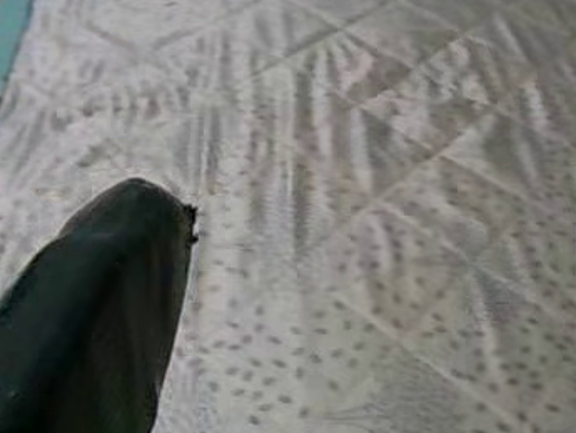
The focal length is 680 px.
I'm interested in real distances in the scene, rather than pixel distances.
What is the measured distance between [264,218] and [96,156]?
156 millimetres

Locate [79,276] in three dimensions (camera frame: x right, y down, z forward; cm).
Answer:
(-2.1, 0.6, 7.2)

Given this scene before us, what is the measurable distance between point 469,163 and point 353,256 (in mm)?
163

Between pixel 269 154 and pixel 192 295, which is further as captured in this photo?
pixel 269 154

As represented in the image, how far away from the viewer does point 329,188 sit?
0.58 m

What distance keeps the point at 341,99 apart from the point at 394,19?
0.17 metres

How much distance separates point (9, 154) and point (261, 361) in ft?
0.93

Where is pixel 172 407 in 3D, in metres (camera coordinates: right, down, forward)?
(-0.071, 0.120, 0.444)

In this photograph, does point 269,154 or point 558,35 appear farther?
point 558,35

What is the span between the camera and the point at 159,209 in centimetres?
9.0

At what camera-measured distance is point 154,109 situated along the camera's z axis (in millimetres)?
635

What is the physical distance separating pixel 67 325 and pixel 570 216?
0.57 m

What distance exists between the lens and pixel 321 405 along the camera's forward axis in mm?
448

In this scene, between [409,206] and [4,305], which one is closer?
[4,305]

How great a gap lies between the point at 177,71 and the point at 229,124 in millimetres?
94

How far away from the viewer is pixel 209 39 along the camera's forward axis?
2.341 ft

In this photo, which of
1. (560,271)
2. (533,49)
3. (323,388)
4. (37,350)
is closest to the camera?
(37,350)

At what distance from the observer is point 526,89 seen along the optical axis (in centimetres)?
69.3

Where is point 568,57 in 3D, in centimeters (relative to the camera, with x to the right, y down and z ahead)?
(32.0, -18.1, 74.1)

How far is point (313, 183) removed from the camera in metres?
0.58

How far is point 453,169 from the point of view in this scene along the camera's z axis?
0.60 m

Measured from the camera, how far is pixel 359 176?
0.59 m

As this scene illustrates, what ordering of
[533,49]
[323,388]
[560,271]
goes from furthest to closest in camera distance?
[533,49] > [560,271] > [323,388]
